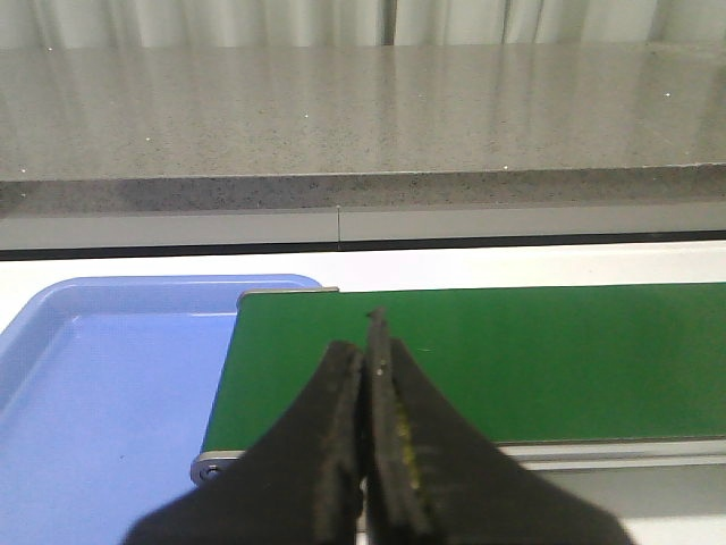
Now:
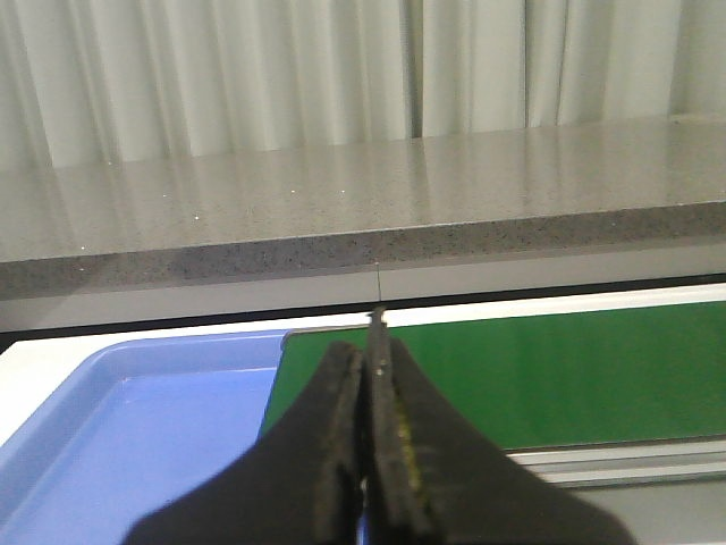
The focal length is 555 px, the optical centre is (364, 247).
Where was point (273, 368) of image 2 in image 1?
[229, 316]
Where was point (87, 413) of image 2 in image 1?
[38, 356]
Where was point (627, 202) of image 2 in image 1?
[593, 159]
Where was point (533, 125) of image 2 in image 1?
[511, 41]
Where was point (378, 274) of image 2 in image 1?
[338, 215]
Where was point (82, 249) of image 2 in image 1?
[22, 171]
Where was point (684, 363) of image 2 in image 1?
[623, 354]
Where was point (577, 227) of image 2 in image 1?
[541, 183]
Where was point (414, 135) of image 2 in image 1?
[385, 41]
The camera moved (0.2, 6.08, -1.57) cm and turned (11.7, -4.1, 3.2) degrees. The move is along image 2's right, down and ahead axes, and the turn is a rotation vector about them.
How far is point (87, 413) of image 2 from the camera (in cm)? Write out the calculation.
Same point in image 1: (38, 356)
Lens distortion: small
With the camera's turn undone = (38, 356) rotated by (-11.7, 4.1, -3.2) degrees = (80, 491)
Parallax in y = 491 - 413 = 78 px
Pixels from centre = 491 - 247 = 244 px
Depth = (focal length × move down - pixels from centre × move ahead) / parallax = (555 × 6.08 - 244 × (-1.57)) / 78 = (3374.4 - (-383.08)) / 78 = 3757.48 / 78 = 48.2 cm
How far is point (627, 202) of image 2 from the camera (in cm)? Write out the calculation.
Same point in image 1: (593, 159)
Lens distortion: small
With the camera's turn undone = (593, 159) rotated by (-11.7, 4.1, -3.2) degrees = (635, 258)
Parallax in y = 258 - 202 = 56 px
Pixels from centre = 258 - 247 = 11 px
Depth = (focal length × move down - pixels from centre × move ahead) / parallax = (555 × 6.08 - 11 × (-1.57)) / 56 = (3374.4 - (-17.27)) / 56 = 3391.67 / 56 = 60.6 cm
